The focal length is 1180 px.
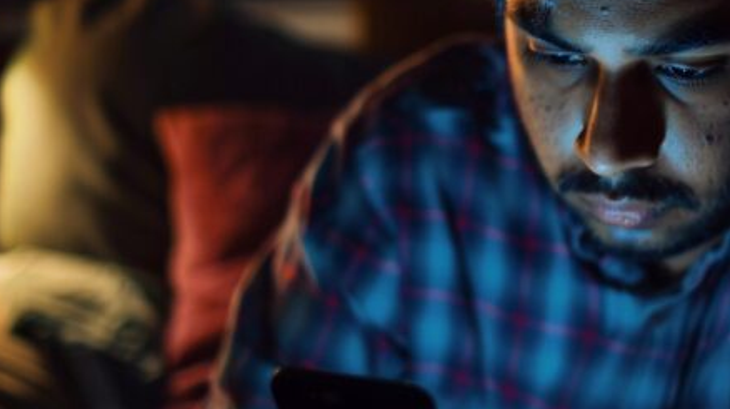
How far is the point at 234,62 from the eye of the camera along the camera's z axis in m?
1.60

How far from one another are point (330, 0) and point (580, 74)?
2.18m

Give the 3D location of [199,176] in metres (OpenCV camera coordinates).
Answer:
(-0.20, -0.03, 1.43)

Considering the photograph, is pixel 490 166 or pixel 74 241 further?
pixel 74 241

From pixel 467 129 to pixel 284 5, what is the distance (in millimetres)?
1986

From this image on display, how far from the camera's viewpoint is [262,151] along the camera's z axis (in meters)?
1.41

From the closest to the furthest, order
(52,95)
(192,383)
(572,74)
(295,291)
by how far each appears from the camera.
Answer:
(572,74), (295,291), (192,383), (52,95)

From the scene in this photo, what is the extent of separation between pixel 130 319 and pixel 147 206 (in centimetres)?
17

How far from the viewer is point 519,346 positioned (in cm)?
100

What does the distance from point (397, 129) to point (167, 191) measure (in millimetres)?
610

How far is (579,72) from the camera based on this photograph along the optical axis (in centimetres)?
79

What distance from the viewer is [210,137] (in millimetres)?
1453

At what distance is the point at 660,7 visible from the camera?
730 mm

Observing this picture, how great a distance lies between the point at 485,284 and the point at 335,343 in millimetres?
139

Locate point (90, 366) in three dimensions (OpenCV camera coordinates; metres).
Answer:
(-0.31, 0.19, 1.39)

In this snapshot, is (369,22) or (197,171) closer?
(197,171)

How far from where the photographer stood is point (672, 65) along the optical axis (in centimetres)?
76

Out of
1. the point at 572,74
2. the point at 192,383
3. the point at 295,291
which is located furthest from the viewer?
the point at 192,383

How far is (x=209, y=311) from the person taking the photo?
1.38 m

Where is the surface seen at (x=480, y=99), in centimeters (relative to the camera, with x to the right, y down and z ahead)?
(10, -9, 104)

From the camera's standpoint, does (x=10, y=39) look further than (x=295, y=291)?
Yes

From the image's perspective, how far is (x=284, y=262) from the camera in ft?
3.39

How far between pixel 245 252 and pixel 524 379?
0.48m
